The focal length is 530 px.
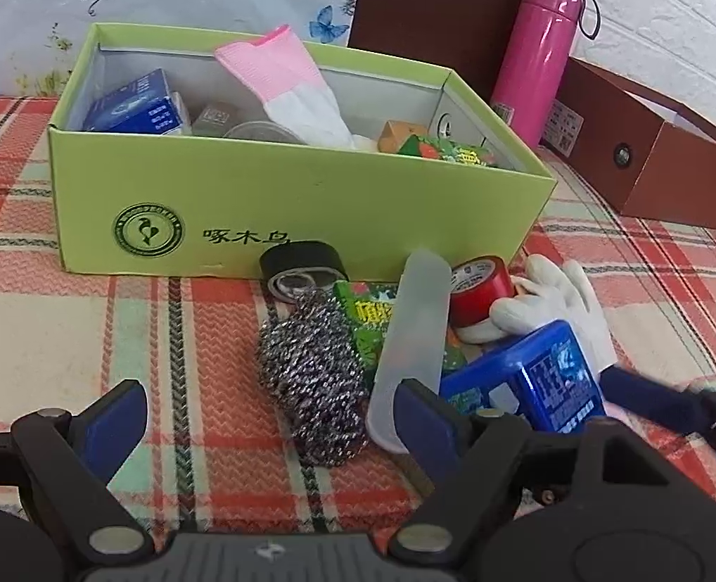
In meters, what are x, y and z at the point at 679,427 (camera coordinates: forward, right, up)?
(0.188, 0.139, -0.059)

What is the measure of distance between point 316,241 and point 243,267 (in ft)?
0.139

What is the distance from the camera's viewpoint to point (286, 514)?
191 mm

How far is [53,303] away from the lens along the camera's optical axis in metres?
0.230

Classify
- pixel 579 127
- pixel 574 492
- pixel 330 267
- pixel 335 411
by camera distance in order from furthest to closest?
pixel 579 127, pixel 330 267, pixel 335 411, pixel 574 492

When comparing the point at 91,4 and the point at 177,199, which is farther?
the point at 91,4

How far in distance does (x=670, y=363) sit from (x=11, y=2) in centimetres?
61.5

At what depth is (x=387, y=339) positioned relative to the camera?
23.9cm

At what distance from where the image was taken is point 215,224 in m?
0.250

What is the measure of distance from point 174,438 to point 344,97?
0.288 m

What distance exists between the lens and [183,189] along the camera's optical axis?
0.230 m

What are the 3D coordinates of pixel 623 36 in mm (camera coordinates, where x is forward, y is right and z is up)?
(563, 362, 317)

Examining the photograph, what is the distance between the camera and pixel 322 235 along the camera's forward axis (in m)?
0.276

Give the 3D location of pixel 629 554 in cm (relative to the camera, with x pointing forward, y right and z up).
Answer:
(5.7, 3.8, -3.5)

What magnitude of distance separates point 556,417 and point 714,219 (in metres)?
0.544

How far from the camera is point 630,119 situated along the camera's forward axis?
0.459m

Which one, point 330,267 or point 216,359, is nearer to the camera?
point 216,359

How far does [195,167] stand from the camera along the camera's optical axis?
22.2 centimetres

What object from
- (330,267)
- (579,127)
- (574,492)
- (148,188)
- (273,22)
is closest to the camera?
(574,492)

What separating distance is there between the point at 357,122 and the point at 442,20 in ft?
0.574

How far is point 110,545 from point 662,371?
0.375 m

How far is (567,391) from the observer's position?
0.676ft

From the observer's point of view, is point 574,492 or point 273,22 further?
point 273,22
